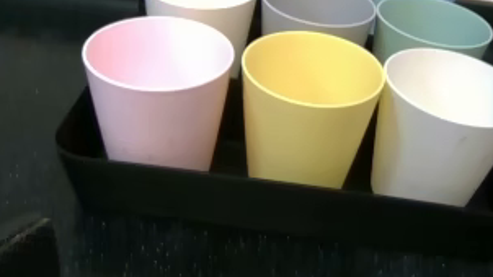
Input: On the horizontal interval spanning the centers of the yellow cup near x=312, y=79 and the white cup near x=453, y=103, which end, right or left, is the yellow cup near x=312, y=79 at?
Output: left
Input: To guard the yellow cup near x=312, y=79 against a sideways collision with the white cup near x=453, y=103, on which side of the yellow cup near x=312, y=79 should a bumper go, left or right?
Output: right
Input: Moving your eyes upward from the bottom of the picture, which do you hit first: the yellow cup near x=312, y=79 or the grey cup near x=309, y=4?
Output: the yellow cup
